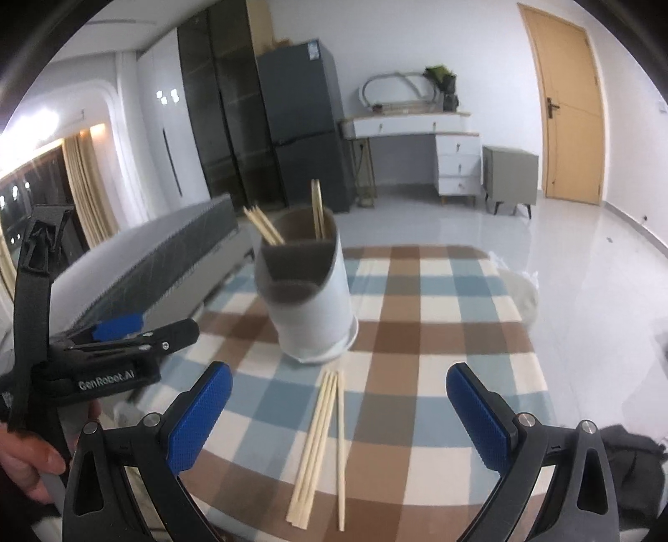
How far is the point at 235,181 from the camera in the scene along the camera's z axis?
1982 mm

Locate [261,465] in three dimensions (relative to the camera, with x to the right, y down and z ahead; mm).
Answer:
(-84, 188, 219)

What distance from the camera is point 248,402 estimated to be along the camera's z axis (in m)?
0.292

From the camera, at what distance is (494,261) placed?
0.971 meters

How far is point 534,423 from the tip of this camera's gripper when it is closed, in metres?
0.095

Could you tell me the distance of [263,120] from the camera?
5.325 ft

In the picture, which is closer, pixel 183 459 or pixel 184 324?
pixel 183 459

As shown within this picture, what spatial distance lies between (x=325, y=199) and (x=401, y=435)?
1.850 meters

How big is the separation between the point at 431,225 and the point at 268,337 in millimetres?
1392

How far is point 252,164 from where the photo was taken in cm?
186.9

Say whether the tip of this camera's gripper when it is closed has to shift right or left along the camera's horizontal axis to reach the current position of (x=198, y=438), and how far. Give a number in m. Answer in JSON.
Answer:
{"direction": "left", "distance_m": 0.053}

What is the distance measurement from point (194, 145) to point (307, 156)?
1165 millimetres

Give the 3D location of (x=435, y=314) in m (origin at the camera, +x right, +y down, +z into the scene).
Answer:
(0.144, 0.038, 0.371)

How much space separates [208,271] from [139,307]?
1.248ft

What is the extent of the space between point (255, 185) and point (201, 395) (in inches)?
87.59

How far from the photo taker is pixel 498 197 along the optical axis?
144.3 centimetres

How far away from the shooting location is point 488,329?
0.323m

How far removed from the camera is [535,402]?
0.212 meters

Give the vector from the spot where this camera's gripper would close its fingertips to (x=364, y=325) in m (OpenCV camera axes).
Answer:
(0.034, 0.017, 0.249)

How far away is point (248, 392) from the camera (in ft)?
1.000

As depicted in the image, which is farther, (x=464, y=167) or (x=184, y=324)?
(x=464, y=167)

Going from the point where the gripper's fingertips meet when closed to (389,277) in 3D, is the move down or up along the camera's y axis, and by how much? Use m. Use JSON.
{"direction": "up", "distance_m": 0.058}

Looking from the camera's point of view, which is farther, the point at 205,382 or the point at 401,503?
the point at 401,503

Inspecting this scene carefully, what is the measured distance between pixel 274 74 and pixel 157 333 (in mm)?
1979

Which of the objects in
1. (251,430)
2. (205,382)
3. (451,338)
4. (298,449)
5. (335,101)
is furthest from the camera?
(335,101)

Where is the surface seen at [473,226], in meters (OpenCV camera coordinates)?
(0.832, -0.399, 1.428)

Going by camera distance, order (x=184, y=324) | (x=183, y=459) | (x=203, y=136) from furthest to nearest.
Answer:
(x=203, y=136) > (x=184, y=324) > (x=183, y=459)
